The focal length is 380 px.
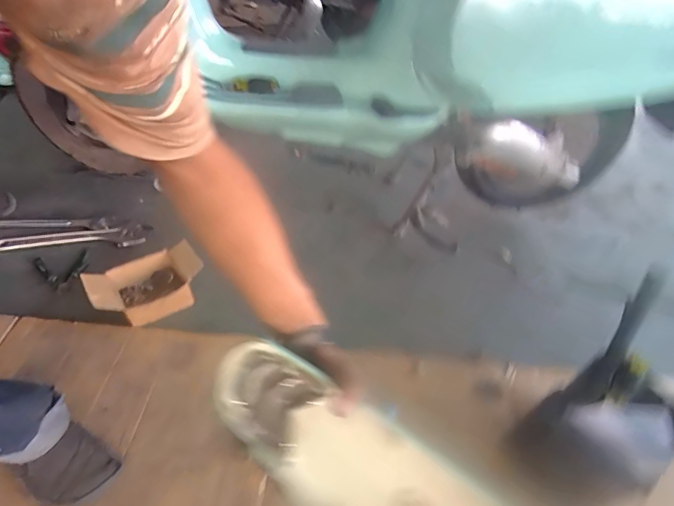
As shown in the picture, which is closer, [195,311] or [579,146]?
[579,146]

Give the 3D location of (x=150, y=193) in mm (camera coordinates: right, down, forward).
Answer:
(-576, -185, 1170)

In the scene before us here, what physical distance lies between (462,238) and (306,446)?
2.971 ft

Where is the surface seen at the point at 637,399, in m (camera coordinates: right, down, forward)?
(0.452, 0.221, 0.570)

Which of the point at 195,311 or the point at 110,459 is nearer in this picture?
the point at 110,459

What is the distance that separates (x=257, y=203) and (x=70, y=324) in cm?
66.6

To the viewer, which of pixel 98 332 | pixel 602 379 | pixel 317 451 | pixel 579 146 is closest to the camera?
pixel 317 451

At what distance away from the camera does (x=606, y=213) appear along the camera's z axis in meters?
1.252

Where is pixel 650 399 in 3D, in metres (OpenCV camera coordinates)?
(0.472, 0.220, 0.571)

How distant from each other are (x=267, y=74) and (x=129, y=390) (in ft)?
2.454

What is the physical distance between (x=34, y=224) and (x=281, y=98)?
0.755 meters

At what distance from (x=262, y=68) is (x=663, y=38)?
0.837 metres

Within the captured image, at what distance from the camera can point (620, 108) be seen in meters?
0.794

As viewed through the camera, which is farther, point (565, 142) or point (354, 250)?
point (354, 250)

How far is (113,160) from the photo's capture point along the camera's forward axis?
112.3 centimetres

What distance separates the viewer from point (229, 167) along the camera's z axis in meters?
0.379

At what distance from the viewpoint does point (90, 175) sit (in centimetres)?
118.1

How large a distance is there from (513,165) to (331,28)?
159.4cm

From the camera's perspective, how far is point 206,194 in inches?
15.07

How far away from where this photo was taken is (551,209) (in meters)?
1.166

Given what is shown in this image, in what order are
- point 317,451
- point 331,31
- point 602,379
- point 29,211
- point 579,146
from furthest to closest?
point 331,31
point 29,211
point 579,146
point 602,379
point 317,451

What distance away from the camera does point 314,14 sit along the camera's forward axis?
2.080 m

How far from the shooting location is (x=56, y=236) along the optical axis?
1005 millimetres
